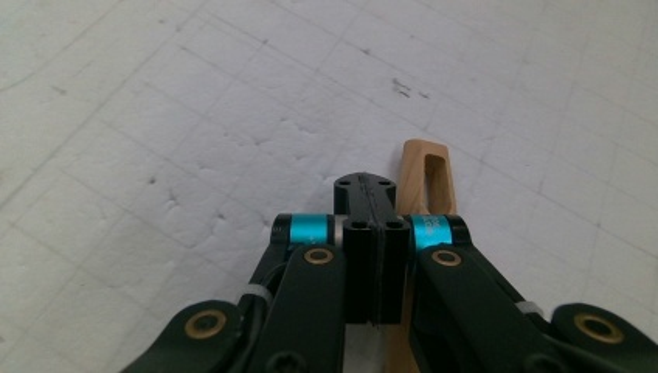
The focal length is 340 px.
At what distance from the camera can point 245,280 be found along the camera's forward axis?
0.099m

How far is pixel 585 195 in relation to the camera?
0.124 metres

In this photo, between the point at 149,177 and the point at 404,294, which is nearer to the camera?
the point at 404,294

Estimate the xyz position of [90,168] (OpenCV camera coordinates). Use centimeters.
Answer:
(-7.4, -0.5, 10.4)

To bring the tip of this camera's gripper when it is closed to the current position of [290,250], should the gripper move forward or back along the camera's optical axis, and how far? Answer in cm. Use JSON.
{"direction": "back", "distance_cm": 3.4}

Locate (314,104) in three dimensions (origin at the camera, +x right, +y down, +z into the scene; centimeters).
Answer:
(-0.5, -2.9, 12.3)

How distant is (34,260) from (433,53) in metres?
0.154

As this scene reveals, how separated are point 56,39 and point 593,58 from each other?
21.9 centimetres

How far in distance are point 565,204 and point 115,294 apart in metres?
0.151

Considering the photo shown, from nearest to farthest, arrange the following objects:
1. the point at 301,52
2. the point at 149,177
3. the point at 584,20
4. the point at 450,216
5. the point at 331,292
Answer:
the point at 331,292 < the point at 450,216 < the point at 149,177 < the point at 301,52 < the point at 584,20

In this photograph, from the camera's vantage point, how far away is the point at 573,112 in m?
0.137

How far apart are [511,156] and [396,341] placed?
0.082 meters

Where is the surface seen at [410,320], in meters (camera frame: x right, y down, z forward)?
(0.018, 0.030, 0.074)

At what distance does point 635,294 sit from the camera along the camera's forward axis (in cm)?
11.3

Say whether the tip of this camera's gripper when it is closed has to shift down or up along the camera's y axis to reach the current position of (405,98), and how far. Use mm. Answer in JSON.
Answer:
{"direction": "up", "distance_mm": 40}

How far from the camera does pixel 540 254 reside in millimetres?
114

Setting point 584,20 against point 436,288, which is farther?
point 584,20

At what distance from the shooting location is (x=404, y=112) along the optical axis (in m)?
0.127

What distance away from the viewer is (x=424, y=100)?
130 millimetres

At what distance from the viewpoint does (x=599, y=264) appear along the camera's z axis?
0.115 m

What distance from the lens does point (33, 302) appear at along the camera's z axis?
3.52 inches

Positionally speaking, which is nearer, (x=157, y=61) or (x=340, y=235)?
(x=340, y=235)

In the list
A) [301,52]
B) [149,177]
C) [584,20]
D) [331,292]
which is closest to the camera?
[331,292]

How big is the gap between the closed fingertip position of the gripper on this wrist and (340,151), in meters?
0.020

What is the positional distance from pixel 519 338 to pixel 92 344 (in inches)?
3.95

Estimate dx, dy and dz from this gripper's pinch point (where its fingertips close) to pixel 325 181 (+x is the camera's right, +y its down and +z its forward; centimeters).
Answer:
(-1.2, -0.8, 0.0)
